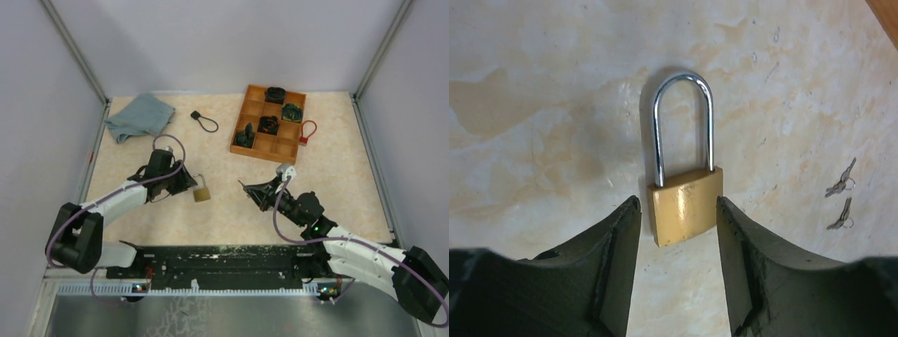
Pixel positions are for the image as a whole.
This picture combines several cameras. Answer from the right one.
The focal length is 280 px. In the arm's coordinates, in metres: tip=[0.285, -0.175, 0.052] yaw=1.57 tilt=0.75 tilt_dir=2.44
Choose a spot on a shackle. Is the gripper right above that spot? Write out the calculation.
Shackle: at (684, 119)
Where the gripper would land: (652, 184)
Error right in the picture ≈ 0.027 m
Error up in the picture ≈ 0.039 m
Picture right, in the arm's axes = (cos(yaw), sin(yaw)) = (cos(1.57), sin(1.57)) = (0.001, 1.000)
Picture up, in the arm's axes = (-sin(yaw), cos(yaw)) = (-1.000, 0.001)
Move = error right · picture right + error up · picture up = 0.027 · (0.001, 1.000) + 0.039 · (-1.000, 0.001) = (-0.039, 0.027) m
Target = tip + move = (0.285, -0.175) + (-0.039, 0.027) = (0.246, -0.148) m
Length of the move = √((-0.039)² + 0.027²) = 0.047 m
Lined up (within 0.02 m)? 0.047 ≥ 0.02, so no
